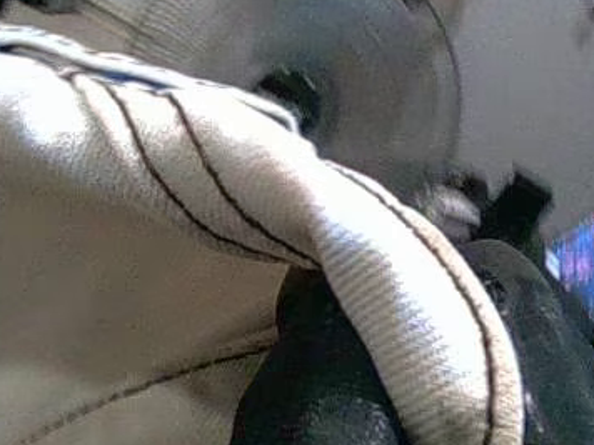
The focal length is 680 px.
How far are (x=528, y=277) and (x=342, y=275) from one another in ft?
0.076

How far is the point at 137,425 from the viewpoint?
10.1 cm

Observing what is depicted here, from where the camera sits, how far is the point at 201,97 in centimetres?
7.5

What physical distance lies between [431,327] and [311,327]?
1.3cm

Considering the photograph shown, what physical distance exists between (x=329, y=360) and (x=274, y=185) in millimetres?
18

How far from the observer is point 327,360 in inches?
2.45

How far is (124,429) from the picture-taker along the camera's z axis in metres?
0.101

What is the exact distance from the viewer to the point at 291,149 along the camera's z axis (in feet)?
0.226

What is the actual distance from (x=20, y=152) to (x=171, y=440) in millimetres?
46

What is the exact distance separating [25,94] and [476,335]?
59 millimetres

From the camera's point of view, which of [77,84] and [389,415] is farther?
[77,84]

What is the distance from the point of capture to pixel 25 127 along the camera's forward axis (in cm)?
8.0

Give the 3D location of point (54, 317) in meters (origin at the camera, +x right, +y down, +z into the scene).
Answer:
(-0.037, 0.015, 0.107)

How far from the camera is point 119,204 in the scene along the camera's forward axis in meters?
0.077

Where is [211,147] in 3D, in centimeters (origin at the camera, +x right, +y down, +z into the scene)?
(-0.9, -0.8, 7.1)

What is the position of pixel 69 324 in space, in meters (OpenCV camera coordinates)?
(-0.034, 0.016, 0.105)

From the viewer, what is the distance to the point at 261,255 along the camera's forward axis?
7.6cm

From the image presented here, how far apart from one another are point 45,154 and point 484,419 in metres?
0.056

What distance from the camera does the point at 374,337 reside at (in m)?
0.060
